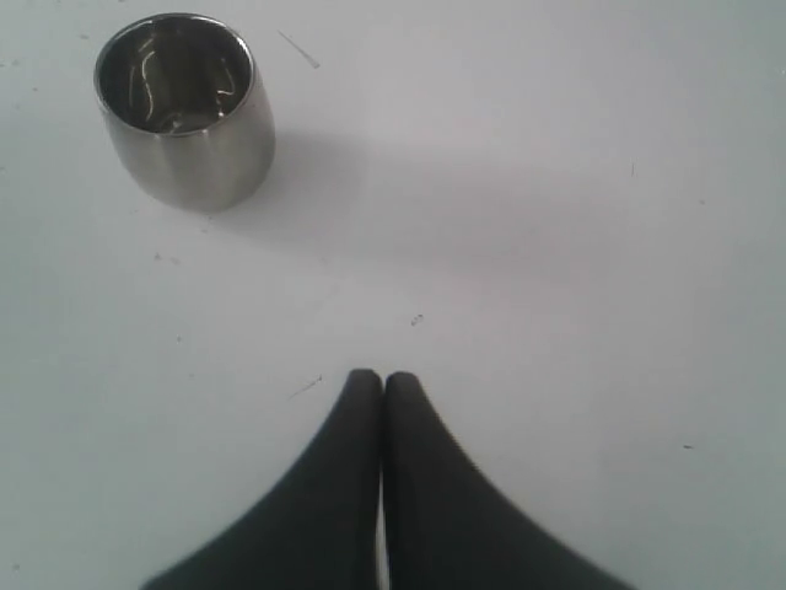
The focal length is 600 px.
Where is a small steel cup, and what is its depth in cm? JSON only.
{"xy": [178, 85], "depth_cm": 33.2}
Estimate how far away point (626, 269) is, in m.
0.34
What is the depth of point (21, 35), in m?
0.40
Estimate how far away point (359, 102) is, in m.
0.39
